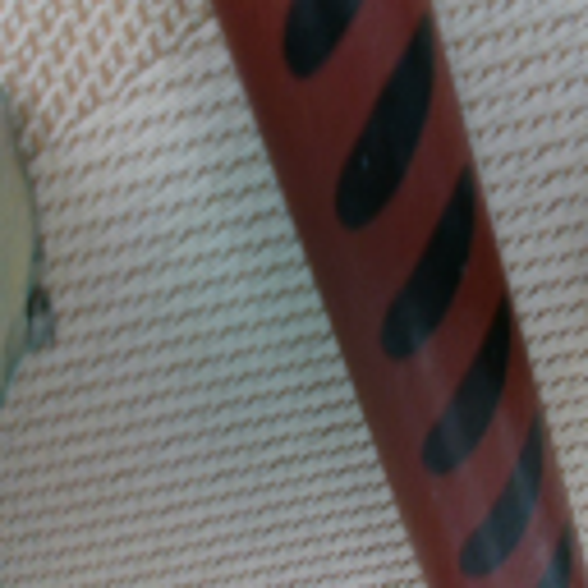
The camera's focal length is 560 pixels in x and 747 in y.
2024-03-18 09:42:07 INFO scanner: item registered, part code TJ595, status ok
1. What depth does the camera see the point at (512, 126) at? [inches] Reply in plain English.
The distance from the camera to the point at (512, 126) is 3 inches.
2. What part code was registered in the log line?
The part code registered was TJ595.
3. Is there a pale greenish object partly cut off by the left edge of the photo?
Yes, there is.
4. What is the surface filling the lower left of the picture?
Pale woven material
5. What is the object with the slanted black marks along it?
It looks like a dark red rod or the handle of something.
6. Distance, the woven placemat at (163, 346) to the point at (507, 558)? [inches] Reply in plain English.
From the woven placemat at (163, 346) to the point at (507, 558) it is 2 inches.
